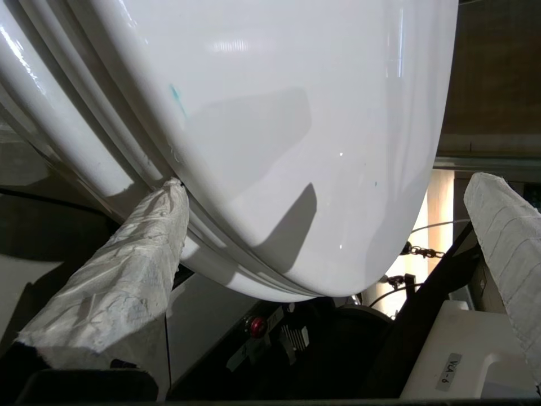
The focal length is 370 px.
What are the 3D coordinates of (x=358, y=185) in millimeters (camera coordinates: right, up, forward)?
(50, 10, 203)

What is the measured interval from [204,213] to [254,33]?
0.215 ft

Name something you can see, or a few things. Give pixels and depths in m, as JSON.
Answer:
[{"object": "closed toilet lid", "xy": [284, 113], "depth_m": 0.142}]

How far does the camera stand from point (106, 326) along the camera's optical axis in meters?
0.076

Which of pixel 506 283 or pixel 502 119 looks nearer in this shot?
pixel 506 283

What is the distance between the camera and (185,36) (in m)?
0.107

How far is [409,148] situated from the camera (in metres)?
0.256

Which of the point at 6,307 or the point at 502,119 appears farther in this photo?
the point at 502,119

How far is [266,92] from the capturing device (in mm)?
133

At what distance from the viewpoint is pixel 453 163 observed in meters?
1.191

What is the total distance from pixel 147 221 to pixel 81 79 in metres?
0.045

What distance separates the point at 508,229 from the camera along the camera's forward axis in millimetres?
92

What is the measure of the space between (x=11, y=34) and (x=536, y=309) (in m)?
0.148

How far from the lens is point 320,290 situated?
0.617 feet

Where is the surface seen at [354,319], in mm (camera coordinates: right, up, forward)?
(101, -140, 433)

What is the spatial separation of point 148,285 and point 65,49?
6.7cm

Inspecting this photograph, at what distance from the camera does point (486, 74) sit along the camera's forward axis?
1.447 meters

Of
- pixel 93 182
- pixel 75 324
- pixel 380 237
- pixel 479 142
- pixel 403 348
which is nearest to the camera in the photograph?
pixel 75 324
